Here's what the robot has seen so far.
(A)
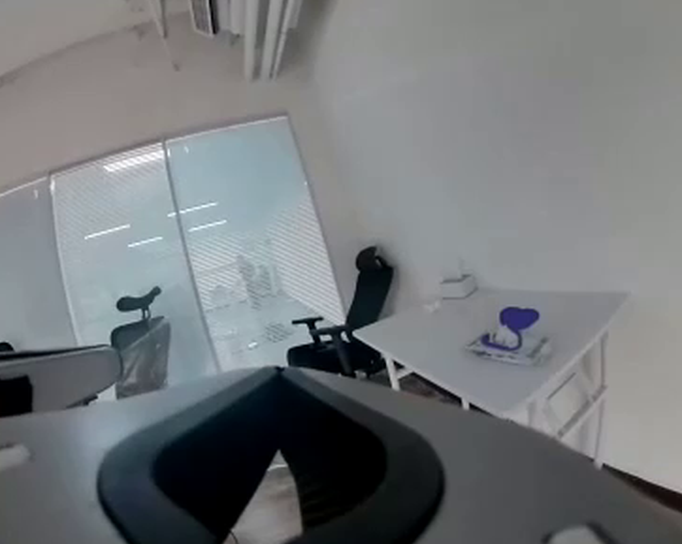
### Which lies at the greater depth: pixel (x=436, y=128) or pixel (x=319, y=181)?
Pixel (x=319, y=181)

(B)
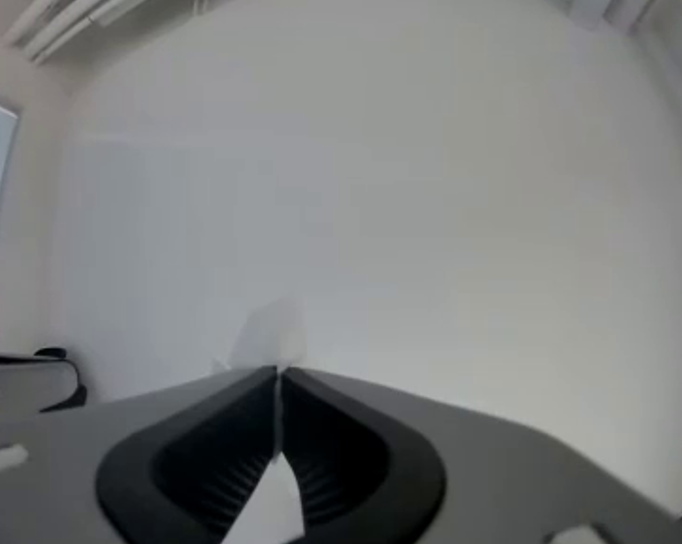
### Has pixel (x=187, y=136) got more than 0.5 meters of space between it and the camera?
Yes

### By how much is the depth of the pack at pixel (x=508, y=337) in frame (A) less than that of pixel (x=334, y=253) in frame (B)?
0.13 meters

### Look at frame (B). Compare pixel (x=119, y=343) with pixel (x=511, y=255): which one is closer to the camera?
Pixel (x=511, y=255)

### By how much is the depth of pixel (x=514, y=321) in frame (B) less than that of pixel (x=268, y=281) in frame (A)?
1.33 meters

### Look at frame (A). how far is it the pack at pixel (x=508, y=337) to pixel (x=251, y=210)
1.82 meters

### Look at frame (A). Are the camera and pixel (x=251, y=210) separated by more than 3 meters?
No

